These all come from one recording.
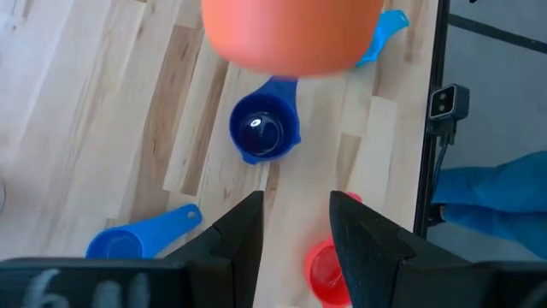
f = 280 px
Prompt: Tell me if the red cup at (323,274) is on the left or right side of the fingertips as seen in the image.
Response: Right.

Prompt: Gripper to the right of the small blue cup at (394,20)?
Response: No.

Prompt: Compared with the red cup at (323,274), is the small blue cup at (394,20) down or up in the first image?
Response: Up.

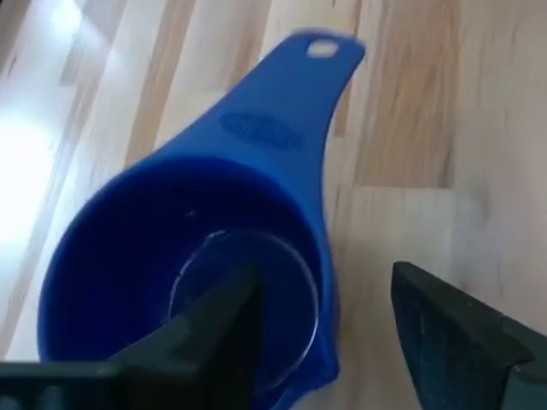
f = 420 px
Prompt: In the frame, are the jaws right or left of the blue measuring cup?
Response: Right.

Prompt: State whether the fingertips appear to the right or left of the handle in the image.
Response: Right.

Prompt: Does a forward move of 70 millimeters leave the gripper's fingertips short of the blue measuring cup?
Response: No.

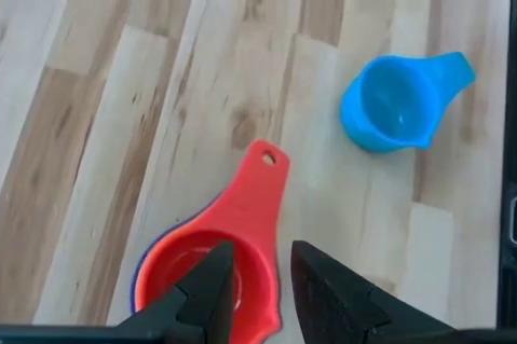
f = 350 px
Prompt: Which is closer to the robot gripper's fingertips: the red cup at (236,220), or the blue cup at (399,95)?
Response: The red cup.

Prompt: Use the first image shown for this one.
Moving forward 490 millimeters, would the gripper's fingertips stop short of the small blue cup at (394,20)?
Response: No.

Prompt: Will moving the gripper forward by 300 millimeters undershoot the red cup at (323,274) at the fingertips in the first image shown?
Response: No.

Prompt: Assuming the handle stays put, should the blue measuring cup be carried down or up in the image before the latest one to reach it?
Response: Up.

